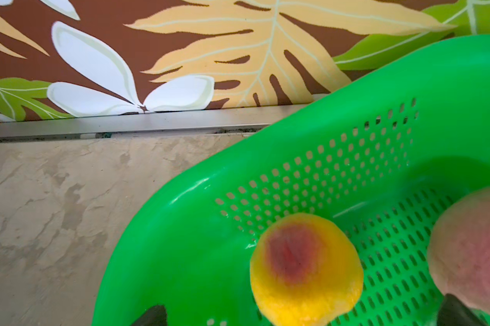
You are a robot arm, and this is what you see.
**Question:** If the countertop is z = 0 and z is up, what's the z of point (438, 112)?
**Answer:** 6.3 cm

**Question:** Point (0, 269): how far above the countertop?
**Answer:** 0.0 cm

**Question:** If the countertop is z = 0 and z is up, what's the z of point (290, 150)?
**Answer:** 8.9 cm

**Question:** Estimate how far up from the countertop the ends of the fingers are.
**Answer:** 11.4 cm

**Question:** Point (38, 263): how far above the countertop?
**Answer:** 0.0 cm

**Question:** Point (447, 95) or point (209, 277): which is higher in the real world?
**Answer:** point (447, 95)

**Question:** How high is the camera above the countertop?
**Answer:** 21.9 cm

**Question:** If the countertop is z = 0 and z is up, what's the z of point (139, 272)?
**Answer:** 9.2 cm

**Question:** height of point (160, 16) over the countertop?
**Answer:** 9.4 cm

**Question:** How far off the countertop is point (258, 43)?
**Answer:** 6.0 cm

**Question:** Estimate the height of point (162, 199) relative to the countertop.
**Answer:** 9.9 cm

